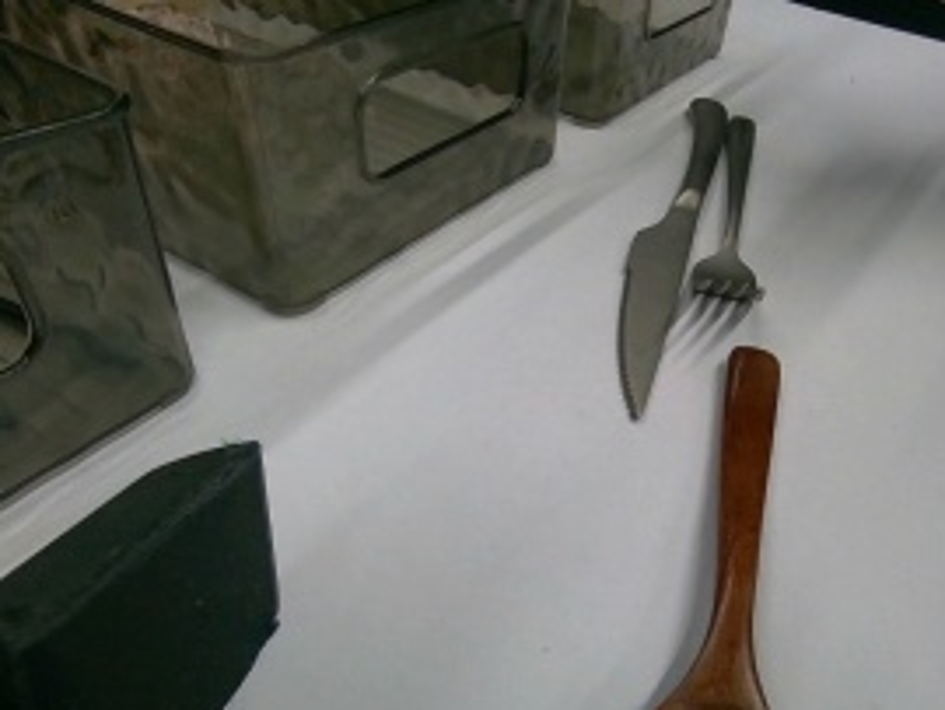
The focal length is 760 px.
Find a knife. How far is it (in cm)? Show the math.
Location: (659, 243)
Edges: (630, 247), (684, 262)
Size in the image = √((684 - 630)² + (262 - 247)²) = 56 px
Physical size ≈ 2.0 cm
Distance = focal length × physical size / size in the image = 760 × 2.0 / 56 = 27.1 cm
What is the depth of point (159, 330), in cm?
18.7
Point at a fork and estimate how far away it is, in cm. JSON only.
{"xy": [722, 274], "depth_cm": 26.5}
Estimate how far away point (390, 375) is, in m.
0.217
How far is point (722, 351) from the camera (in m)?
0.241
